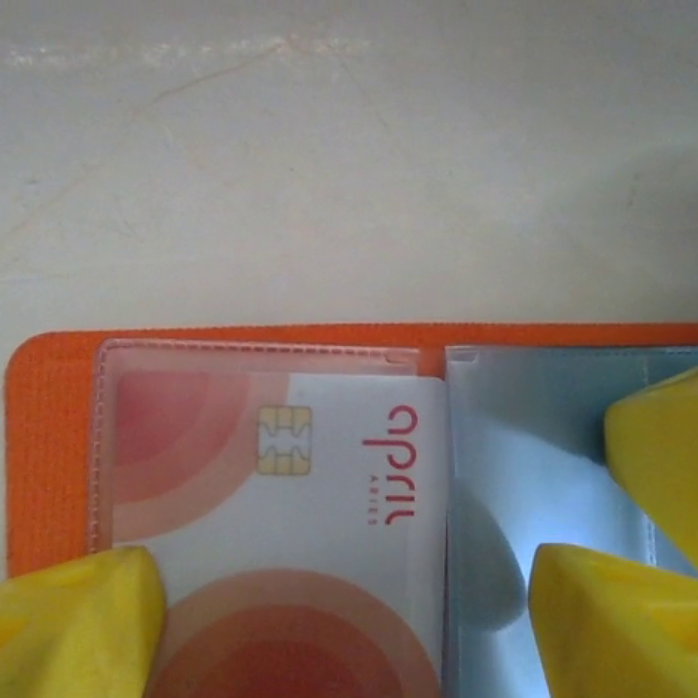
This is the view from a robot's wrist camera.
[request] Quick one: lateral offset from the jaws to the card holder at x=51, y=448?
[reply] left by 4.6 cm
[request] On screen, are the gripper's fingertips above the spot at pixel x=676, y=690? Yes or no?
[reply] yes
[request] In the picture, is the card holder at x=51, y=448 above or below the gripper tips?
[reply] above
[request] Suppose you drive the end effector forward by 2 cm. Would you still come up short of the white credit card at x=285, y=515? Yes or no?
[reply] no
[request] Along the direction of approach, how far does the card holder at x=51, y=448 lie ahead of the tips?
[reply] 0.8 cm
